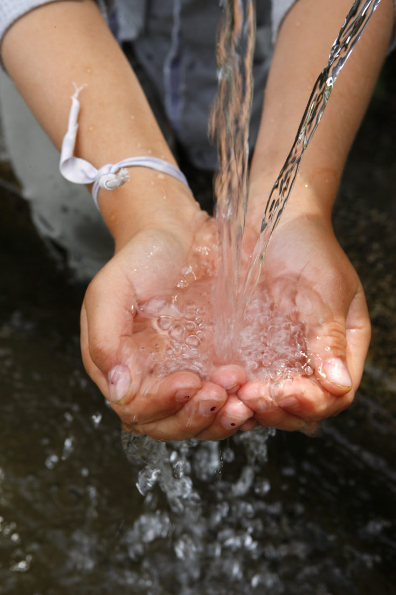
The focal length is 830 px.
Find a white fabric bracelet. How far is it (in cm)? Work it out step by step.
Pixel: (108, 170)
Opposite edges: (62, 145), (188, 186)
Apparent span = √((188 − 62)² + (186 − 145)²) = 133 px
Physical span ≈ 7.0 cm
Distance = focal length × physical span ÷ apparent span = 830 × 7.0 ÷ 133 = 43.7 cm
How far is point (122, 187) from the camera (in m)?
0.434
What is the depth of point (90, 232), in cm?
56.5
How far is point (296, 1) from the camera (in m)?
0.456
